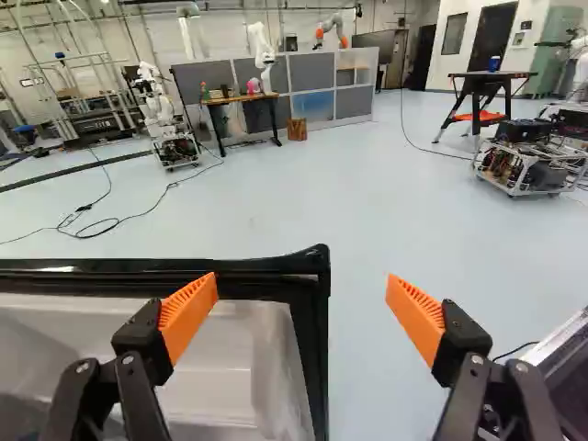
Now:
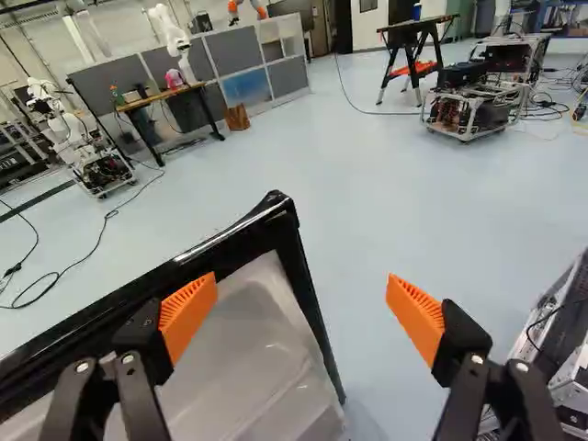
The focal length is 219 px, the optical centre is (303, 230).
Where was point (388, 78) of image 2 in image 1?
[449, 121]
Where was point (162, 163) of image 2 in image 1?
[223, 154]
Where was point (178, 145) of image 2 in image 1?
[241, 142]
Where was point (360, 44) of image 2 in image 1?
[434, 84]
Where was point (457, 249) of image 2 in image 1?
[470, 294]
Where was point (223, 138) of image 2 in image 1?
[280, 144]
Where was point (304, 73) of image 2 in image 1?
[370, 101]
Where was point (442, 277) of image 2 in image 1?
hidden
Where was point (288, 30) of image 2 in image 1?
[363, 61]
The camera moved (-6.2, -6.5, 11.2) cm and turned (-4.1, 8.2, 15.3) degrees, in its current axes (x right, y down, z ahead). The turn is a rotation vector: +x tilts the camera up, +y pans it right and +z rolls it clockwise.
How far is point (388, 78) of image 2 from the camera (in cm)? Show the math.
In image 1: (449, 121)
Lens distortion: small
Without the rotation = (449, 121) rotated by (4.1, -8.2, -15.3) degrees = (379, 79)
Parallax in x = 379 - 388 = -9 px, too small to triangulate
Depth by eye ≈ 275.5 cm
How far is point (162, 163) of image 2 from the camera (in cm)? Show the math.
In image 1: (223, 154)
Lens distortion: small
Without the rotation = (223, 154) rotated by (4.1, -8.2, -15.3) degrees = (161, 161)
Parallax in y = 161 - 163 = -2 px, too small to triangulate
Depth by eye ≈ 280.3 cm
